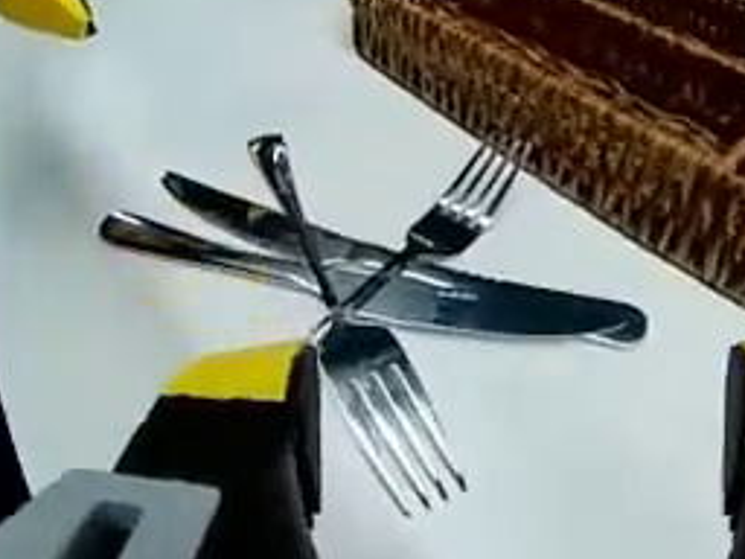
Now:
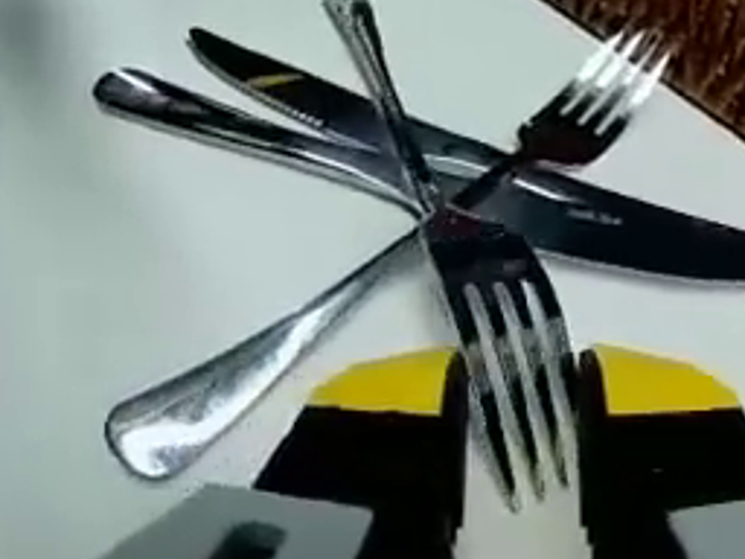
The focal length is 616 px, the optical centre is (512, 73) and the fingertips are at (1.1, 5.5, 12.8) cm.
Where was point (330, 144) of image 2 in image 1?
[273, 258]
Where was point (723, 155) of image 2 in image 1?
[573, 229]
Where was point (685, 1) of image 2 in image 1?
[533, 111]
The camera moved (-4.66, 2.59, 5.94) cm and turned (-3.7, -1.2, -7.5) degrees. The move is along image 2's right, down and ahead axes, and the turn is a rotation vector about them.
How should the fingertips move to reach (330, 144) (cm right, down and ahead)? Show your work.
Same point in image 1: (273, 258)
Lens distortion: too large to triangulate
Depth ≈ 16.8 cm
Right of the camera ≈ -5.1 cm
Down from the camera ≈ 2.0 cm
From the fingertips = (right, down, depth) - fingertips = (-5.1, 2.0, 16.8) - (1.1, 5.5, 12.8) = (-6.2, -3.5, 4.0) cm
If I closed now, would that point be between the fingertips? no
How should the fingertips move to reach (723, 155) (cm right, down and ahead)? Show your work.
Same point in image 1: (573, 229)
Lens distortion: small
With the camera's turn undone = (573, 229) rotated by (3.7, 1.2, 7.5) degrees = (567, 195)
Parallax in x = 567 - 723 = -156 px
Pixels from centre = 567 - 512 = 55 px
Depth = (focal length * move right - pixels from centre * move ahead) / parallax = (616 * (-4.66) - 55 * 5.94) / (-156) = (-2870.56 - 326.7) / (-156) = -3197.26 / (-156) = 20.5 cm
Right of the camera ≈ 7.4 cm
Down from the camera ≈ 2.9 cm
From the fingertips = (right, down, depth) - fingertips = (7.4, 2.9, 20.5) - (1.1, 5.5, 12.8) = (6.3, -2.6, 7.7) cm
If I closed now, would that point be between the fingertips? no
